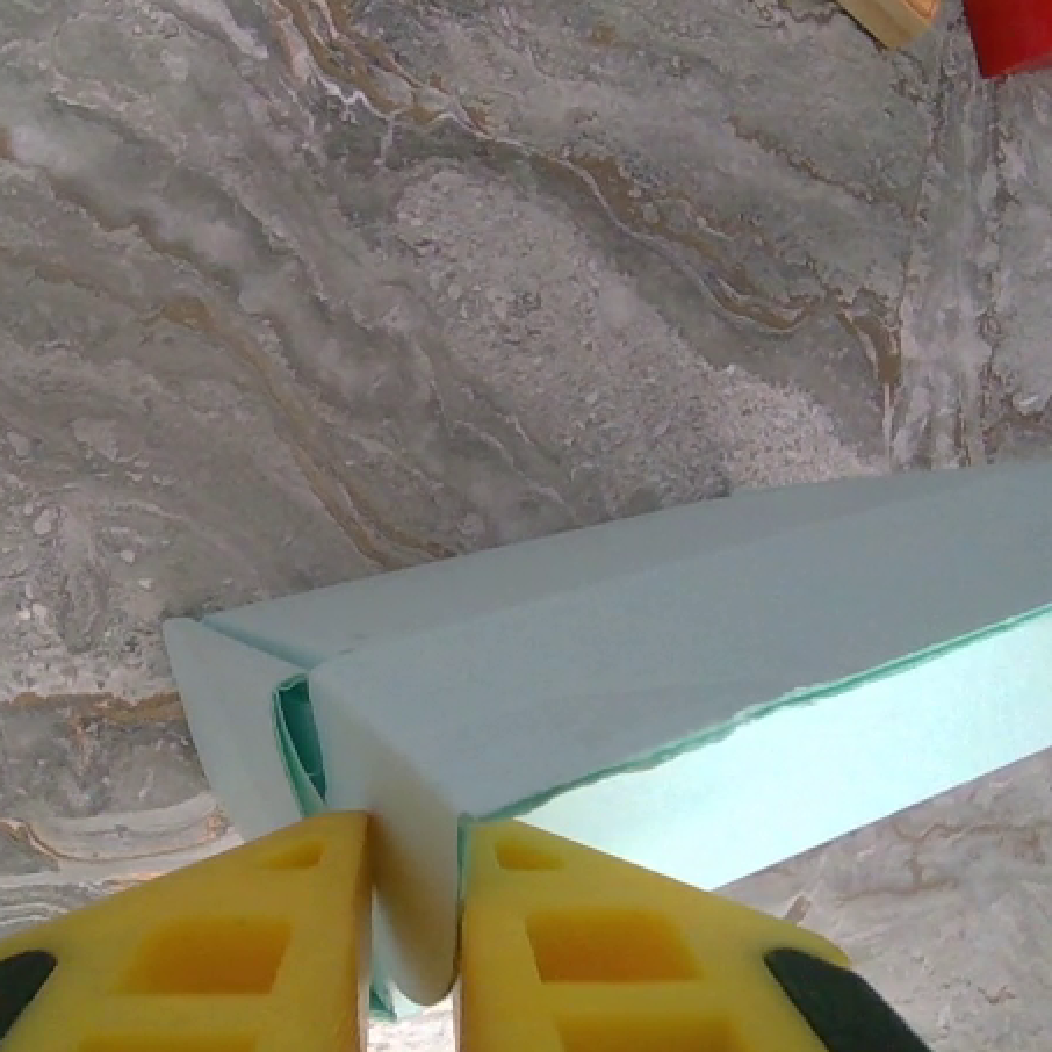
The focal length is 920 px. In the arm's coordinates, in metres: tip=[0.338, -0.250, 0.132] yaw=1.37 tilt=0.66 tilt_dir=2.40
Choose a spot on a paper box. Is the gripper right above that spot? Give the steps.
Paper box: pixel (663, 663)
Spot straight below the gripper: (407, 864)
Gap right in the image ≈ 0.030 m
Gap up in the image ≈ 0.020 m
Image right, in the arm's axes = (cos(yaw), sin(yaw)) = (cos(1.37), sin(1.37)) = (0.199, 0.980)
Image up, in the arm's axes = (-sin(yaw), cos(yaw)) = (-0.980, 0.199)
Move = gap right * image right + gap up * image up = 0.030 * (0.199, 0.980) + 0.020 * (-0.980, 0.199) = (-0.014, 0.033) m
Goal = tip + move = (0.338, -0.250) + (-0.014, 0.033) = (0.324, -0.217) m
Length of the move = sqrt((-0.014)^2 + 0.033^2) = 0.036 m
Lined up (within 0.02 m)? 0.036 >= 0.02, so no
